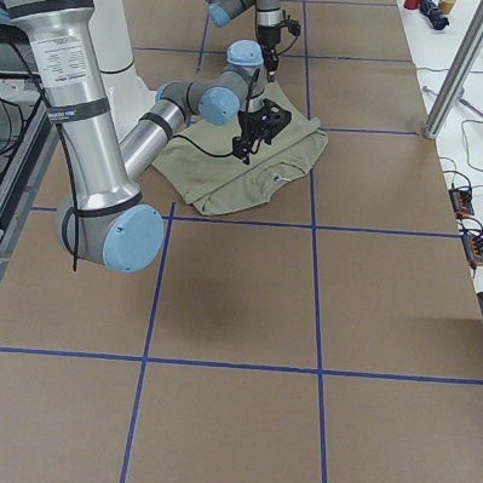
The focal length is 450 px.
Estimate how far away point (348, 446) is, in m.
0.914
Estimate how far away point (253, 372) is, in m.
1.005
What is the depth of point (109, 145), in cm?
69.0
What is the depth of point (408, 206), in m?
1.277
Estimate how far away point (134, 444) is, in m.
0.918
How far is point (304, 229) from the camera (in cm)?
123.0
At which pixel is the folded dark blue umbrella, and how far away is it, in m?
(427, 7), 2.025 m
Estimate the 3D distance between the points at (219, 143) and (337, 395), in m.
0.813
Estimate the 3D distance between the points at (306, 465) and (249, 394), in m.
0.178
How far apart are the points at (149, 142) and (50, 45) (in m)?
0.335
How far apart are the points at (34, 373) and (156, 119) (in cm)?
62.6
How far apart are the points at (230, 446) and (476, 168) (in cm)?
120.3
